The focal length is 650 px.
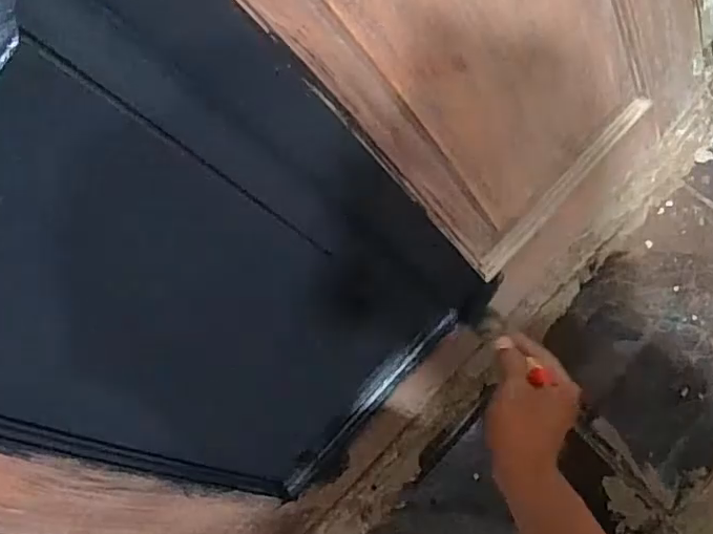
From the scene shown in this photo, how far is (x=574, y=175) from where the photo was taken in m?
0.665

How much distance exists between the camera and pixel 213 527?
25.34 inches

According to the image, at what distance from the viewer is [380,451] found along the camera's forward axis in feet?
2.443

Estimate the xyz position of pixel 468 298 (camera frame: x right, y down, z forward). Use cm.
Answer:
(11.6, 3.2, 66.8)

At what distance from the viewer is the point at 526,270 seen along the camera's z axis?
0.743m

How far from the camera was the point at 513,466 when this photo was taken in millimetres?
502

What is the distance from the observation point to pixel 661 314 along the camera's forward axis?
66.3cm

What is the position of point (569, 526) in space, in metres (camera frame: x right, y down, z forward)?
(0.162, 0.196, 0.445)

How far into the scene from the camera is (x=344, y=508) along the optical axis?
2.498 ft

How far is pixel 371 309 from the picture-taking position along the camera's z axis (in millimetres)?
604

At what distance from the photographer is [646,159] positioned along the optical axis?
0.725m
